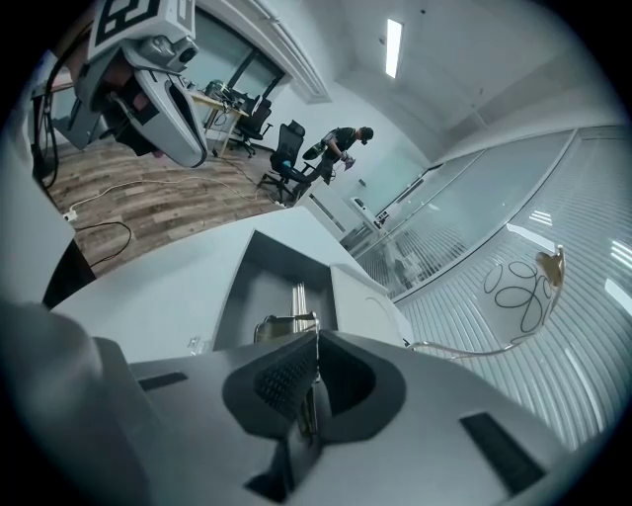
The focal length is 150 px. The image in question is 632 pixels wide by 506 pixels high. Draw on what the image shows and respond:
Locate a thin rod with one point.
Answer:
[297,297]

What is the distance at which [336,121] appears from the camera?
2829mm

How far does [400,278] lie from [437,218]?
60.3 cm

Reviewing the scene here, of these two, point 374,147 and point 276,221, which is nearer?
point 276,221

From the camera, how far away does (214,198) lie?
1317 millimetres

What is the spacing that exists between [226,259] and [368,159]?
3.819 m

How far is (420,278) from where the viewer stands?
672mm

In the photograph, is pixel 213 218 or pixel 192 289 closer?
pixel 192 289

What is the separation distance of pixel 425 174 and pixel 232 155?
3915 millimetres

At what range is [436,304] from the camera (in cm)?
47.4

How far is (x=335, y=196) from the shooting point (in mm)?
818

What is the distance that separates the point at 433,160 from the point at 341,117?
93.15 inches

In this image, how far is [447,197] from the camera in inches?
40.78

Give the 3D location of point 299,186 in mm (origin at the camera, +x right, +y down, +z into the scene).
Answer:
(-325, -1214, 2488)

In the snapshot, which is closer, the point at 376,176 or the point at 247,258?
the point at 247,258

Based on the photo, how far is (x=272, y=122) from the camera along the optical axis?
3.042m

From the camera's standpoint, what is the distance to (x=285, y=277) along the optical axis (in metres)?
0.211

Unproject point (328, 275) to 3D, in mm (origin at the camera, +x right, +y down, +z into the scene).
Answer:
(15, 29, 214)
